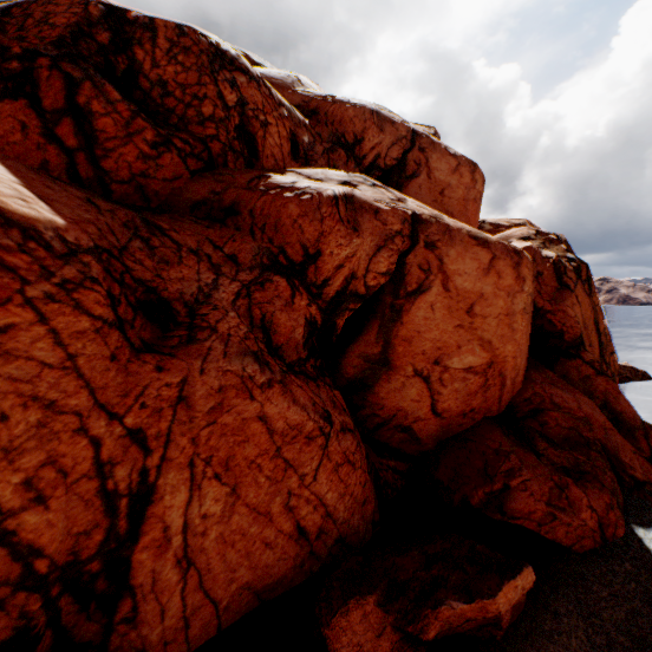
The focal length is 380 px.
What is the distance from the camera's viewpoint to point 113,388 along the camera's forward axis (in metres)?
8.85

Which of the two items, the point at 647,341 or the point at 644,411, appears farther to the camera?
the point at 647,341

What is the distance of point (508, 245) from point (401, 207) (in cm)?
641

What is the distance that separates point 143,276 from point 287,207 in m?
5.80

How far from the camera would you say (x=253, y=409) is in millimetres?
10903

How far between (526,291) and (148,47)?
19857mm

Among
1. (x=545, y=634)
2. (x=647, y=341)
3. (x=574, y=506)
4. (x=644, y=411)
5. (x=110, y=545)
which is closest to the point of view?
(x=110, y=545)

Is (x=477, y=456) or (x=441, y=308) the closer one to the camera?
(x=477, y=456)

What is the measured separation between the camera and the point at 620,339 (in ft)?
206

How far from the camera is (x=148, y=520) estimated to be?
9089 millimetres

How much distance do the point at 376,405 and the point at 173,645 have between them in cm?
1059

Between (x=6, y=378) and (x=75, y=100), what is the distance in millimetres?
11116

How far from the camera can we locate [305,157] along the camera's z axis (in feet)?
76.7

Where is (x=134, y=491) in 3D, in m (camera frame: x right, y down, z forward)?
(-4.44, 3.86, 8.92)

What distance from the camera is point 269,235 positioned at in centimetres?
1434

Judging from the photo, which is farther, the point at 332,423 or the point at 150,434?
the point at 332,423

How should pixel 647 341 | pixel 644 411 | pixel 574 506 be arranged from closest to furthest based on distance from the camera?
1. pixel 574 506
2. pixel 644 411
3. pixel 647 341

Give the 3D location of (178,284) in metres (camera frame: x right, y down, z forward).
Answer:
(-4.21, -1.20, 11.16)

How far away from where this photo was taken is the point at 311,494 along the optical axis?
11653mm

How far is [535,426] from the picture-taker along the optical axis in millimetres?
17389

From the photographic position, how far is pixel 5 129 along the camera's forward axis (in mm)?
13099

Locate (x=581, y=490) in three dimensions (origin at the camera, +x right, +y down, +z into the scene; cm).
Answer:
(1018, 654, 1433)

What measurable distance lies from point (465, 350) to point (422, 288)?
3.61 m
